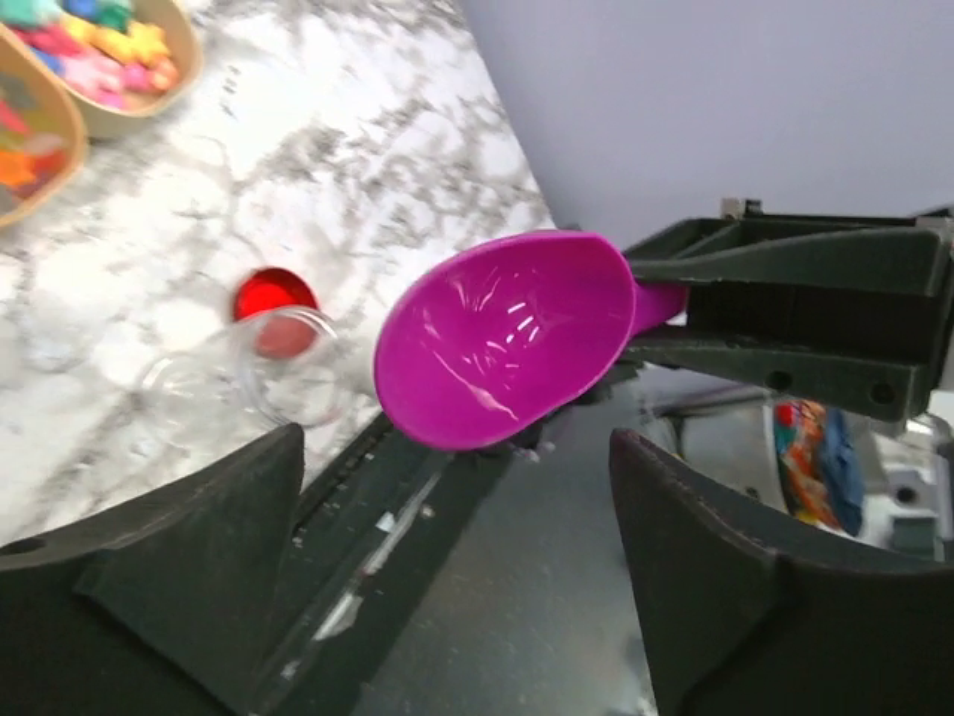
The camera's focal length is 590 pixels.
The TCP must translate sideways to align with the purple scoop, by 0.018 m right.
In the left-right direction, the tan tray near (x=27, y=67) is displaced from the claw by 0.216 m left.
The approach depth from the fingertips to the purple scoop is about 0.054 m.
